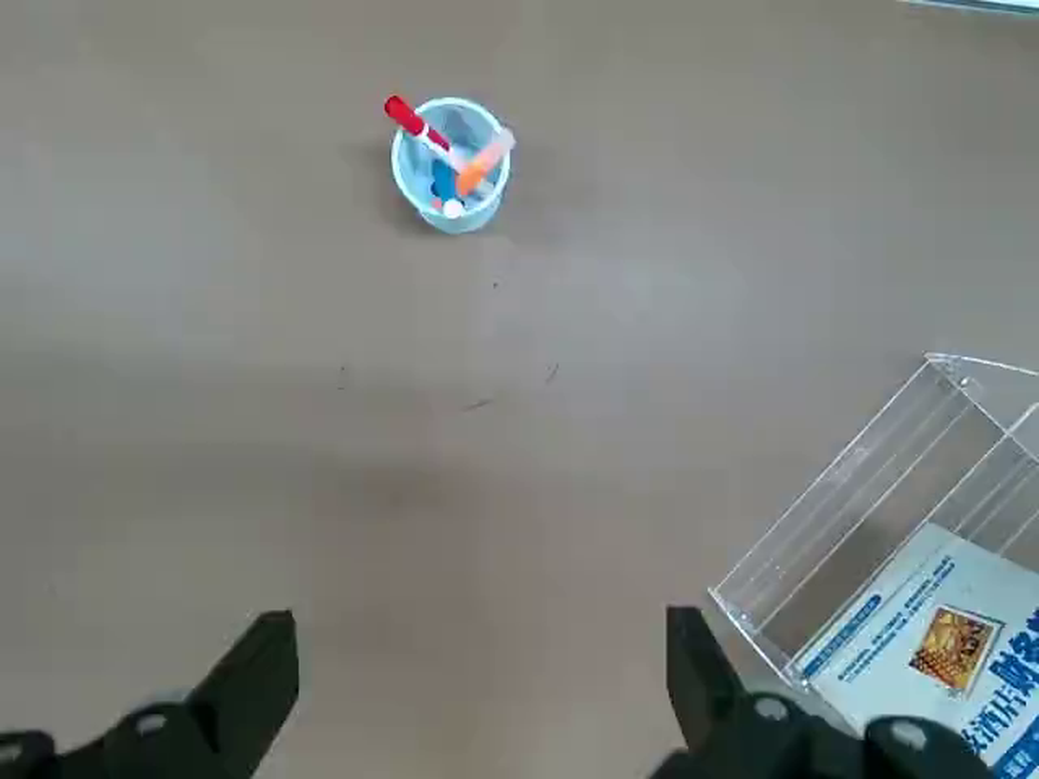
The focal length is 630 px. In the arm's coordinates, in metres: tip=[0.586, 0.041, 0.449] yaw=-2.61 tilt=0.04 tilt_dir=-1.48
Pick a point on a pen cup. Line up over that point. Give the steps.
Pen cup: pixel (450, 163)
Where the gripper would land: (506, 412)
Error right in the picture ≈ -0.042 m
Error up in the picture ≈ 0.211 m
Picture right, in the arm's axes = (cos(yaw), sin(yaw)) = (cos(-2.61), sin(-2.61)) = (-0.862, -0.507)
Picture up, in the arm's axes = (-sin(yaw), cos(yaw)) = (0.507, -0.862)
Move = error right * picture right + error up * picture up = -0.042 * (-0.862, -0.507) + 0.211 * (0.507, -0.862) = (0.143, -0.161) m
New position = tip + move = (0.586, 0.041) + (0.143, -0.161) = (0.729, -0.120) m
Length of the move = sqrt(0.143^2 + (-0.161)^2) = 0.215 m
Already lined up (within 0.02 m)? 0.215 >= 0.02, so no
